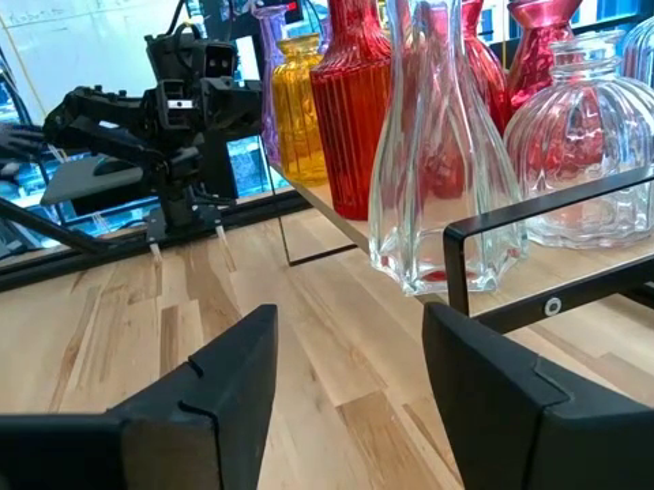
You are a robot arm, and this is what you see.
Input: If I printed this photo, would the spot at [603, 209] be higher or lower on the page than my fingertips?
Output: higher
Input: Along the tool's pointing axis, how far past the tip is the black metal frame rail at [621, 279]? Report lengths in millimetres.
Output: 57 mm
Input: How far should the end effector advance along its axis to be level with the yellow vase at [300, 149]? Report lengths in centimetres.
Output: 26.9 cm
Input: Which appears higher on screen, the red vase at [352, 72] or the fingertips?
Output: the red vase at [352, 72]
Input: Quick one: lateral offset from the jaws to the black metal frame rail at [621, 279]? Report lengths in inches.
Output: 4.3 in right
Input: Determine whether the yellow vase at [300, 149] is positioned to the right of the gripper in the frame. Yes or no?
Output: no
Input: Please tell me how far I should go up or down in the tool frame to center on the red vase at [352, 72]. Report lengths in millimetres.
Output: 60 mm up
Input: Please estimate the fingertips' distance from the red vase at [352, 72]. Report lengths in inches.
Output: 6.6 in
